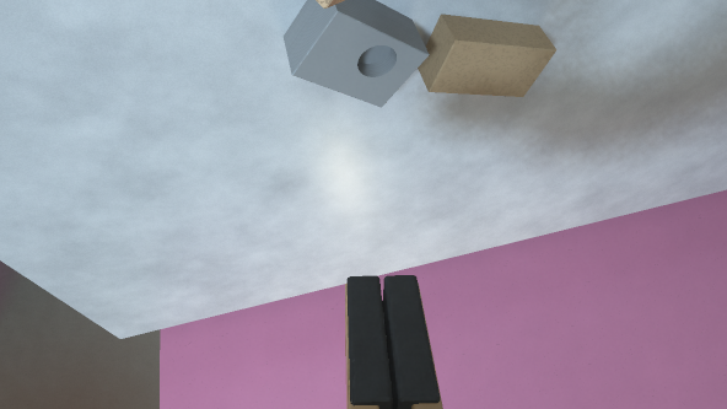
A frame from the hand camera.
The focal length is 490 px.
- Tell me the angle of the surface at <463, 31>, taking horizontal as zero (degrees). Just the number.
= 90
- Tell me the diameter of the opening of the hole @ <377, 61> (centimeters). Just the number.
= 2.2
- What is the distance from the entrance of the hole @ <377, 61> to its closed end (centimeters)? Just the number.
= 1.2
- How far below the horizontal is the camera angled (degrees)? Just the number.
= 31
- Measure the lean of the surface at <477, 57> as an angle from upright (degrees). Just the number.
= 90
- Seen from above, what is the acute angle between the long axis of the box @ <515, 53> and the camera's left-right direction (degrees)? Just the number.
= 17
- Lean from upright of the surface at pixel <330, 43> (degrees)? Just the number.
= 90
